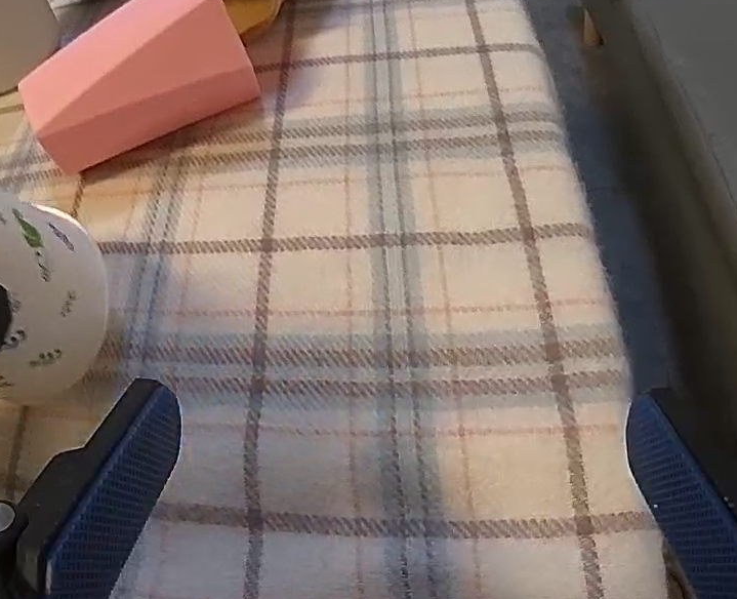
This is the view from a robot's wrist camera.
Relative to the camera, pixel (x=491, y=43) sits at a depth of 273 mm.
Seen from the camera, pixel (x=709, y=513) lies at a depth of 79 mm.
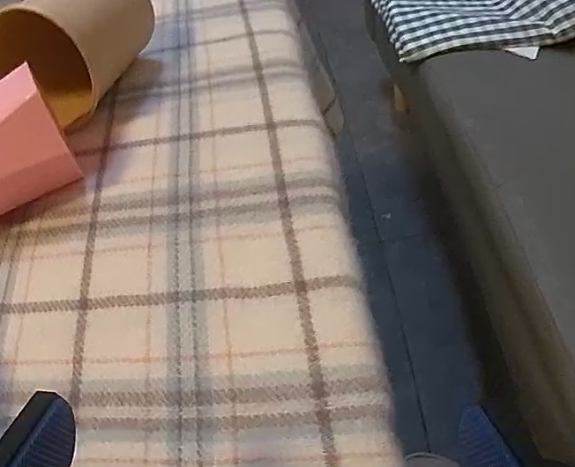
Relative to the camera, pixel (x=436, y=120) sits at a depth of 666 mm.
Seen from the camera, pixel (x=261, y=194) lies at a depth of 257 mm.
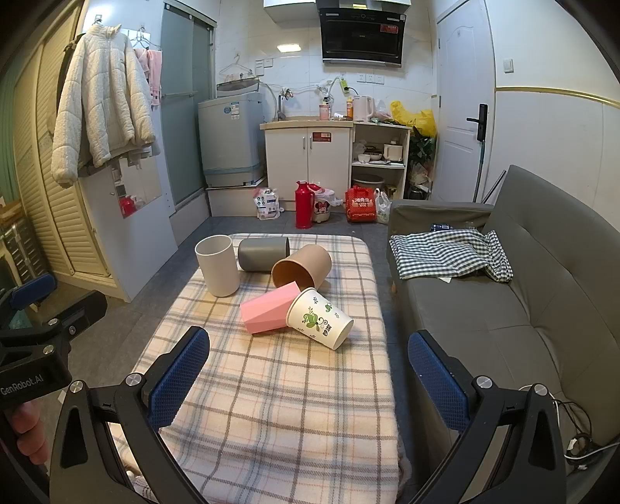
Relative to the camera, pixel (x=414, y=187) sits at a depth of 2047 mm.
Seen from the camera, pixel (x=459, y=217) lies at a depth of 1004 mm.
